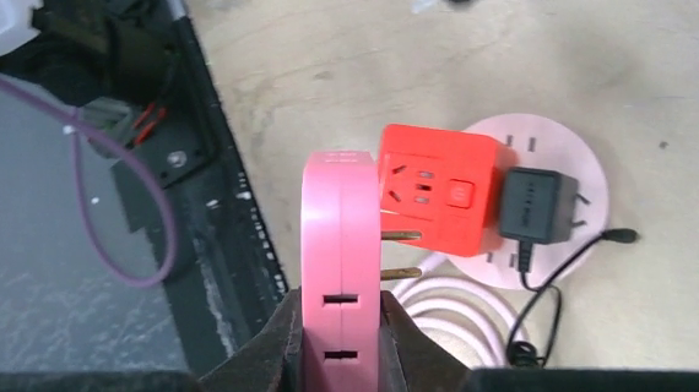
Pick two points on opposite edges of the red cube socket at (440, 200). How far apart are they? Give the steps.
Physical span ≈ 5.8 cm
Opposite edges: (433, 248), (452, 131)
Apparent span = √((452 - 433)² + (248 - 131)²) = 119 px
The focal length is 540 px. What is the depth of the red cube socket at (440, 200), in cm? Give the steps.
Distance = focal length · physical span / apparent span = 540 · 5.8 / 119 = 26.3 cm
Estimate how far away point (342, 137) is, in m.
0.385
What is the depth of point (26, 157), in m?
0.538
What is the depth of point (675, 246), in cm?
29.0
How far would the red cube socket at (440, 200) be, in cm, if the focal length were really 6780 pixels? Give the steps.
Distance = focal length · physical span / apparent span = 6780 · 5.8 / 119 = 330.5 cm
